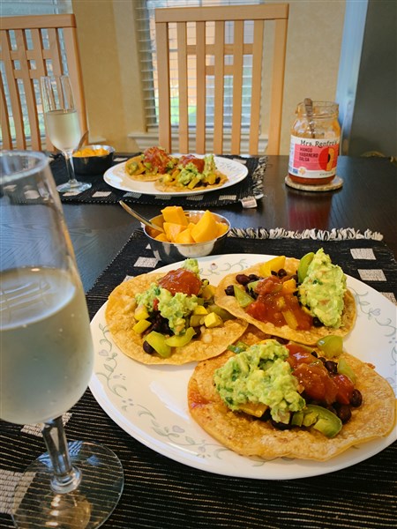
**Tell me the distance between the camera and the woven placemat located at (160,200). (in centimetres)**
It's about 107.6 cm away.

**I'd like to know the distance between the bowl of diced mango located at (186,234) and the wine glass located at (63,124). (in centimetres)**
It comes to 37.3 cm.

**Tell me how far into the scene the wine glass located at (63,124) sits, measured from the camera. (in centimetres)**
About 111.4 cm from the camera.

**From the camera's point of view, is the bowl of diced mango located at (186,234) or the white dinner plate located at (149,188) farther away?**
The white dinner plate is more distant.

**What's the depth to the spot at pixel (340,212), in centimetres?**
The spot at pixel (340,212) sits about 102.2 cm away.

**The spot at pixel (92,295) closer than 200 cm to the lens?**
yes

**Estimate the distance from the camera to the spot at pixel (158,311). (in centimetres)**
The spot at pixel (158,311) sits about 75.2 cm away.

